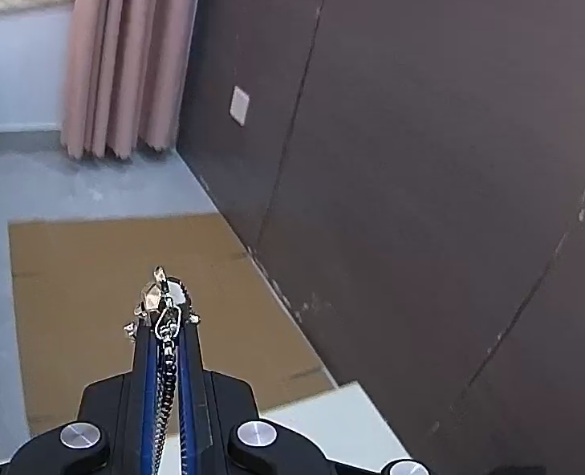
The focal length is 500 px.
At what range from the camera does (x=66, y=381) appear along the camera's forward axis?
92.8 cm

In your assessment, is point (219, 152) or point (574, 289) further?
point (219, 152)

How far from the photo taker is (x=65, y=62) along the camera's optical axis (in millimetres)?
1527

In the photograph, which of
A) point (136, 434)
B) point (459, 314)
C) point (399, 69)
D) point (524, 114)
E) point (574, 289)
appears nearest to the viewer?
point (136, 434)

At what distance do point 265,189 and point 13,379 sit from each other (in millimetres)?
837

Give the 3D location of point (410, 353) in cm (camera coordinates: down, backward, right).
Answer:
(23.1, -96.9, 24.7)

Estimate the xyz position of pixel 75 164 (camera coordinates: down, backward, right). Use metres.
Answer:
(-0.268, -1.652, -0.778)

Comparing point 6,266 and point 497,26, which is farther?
point 6,266

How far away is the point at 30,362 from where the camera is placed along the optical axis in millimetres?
934

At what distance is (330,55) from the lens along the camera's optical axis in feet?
3.650

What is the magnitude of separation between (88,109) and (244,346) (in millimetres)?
960

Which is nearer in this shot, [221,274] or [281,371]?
[281,371]

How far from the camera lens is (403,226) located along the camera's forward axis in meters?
0.978

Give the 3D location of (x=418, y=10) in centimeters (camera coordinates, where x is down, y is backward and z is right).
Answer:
(-42.7, -87.4, 26.8)

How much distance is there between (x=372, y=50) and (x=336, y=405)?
2.461ft

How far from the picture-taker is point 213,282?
1.346 meters

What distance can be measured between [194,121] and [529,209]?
1.334 m

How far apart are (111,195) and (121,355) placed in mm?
694

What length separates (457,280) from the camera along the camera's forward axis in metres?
0.870

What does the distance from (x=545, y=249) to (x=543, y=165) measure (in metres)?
0.128

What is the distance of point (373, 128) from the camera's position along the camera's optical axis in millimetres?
1026

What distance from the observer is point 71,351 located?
997 millimetres

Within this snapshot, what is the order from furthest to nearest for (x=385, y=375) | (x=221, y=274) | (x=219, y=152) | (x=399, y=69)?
1. (x=219, y=152)
2. (x=221, y=274)
3. (x=385, y=375)
4. (x=399, y=69)
